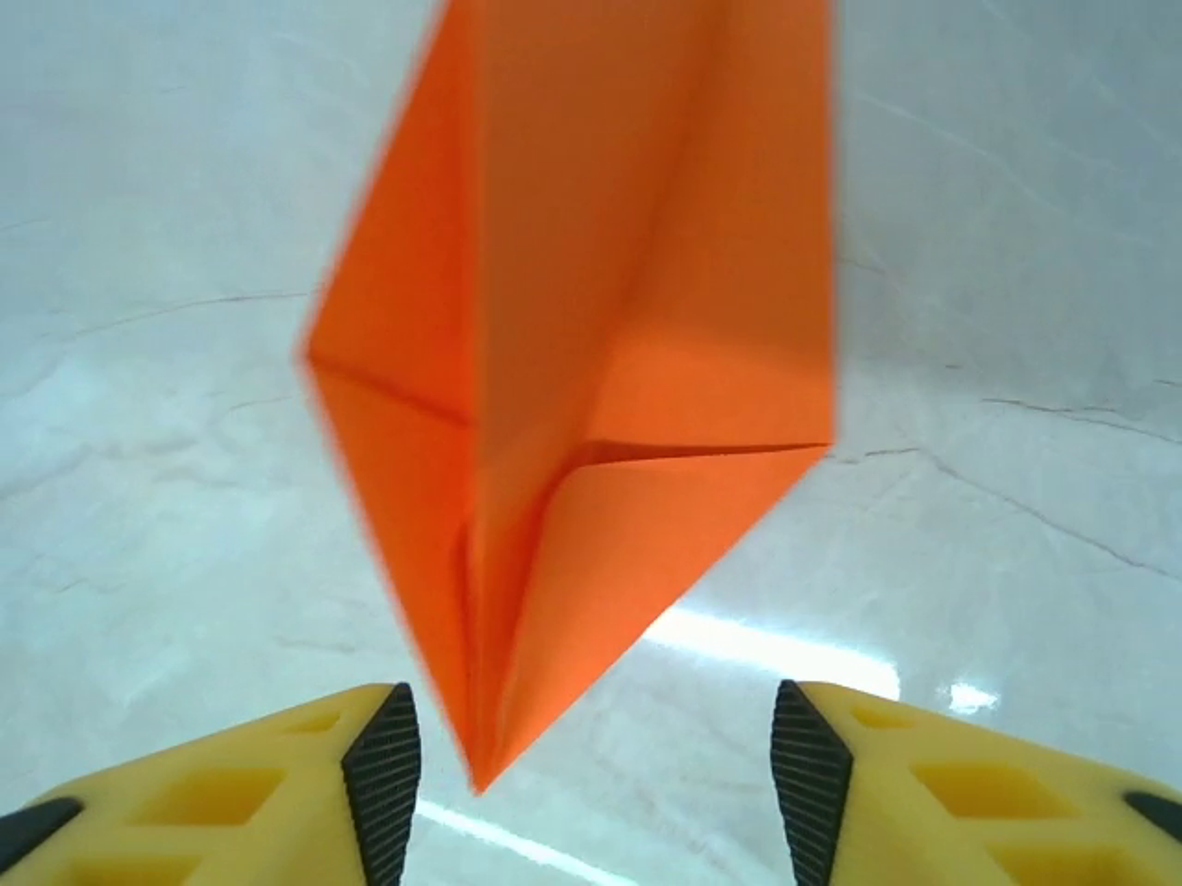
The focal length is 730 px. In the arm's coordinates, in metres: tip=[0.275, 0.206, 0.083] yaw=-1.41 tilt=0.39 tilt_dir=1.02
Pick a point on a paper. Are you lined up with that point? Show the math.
Paper: at (591, 370)
Spot straight below the gripper: (692, 533)
Offset right in the picture ~ -0.022 m
Offset up in the picture ~ 0.037 m
Picture right, in the arm's axes = (cos(yaw), sin(yaw)) = (cos(-1.41), sin(-1.41)) = (0.160, -0.987)
Picture up, in the arm's axes = (-sin(yaw), cos(yaw)) = (0.987, 0.160)
Move = offset right * picture right + offset up * picture up = -0.022 * (0.160, -0.987) + 0.037 * (0.987, 0.160) = (0.033, 0.028) m
Target = tip + move = (0.275, 0.206) + (0.033, 0.028) = (0.308, 0.234) m
Distance to move = sqrt(0.033**2 + 0.028**2) = 0.043 m
Lined up (within 0.02 m)? 0.043 >= 0.02, so no
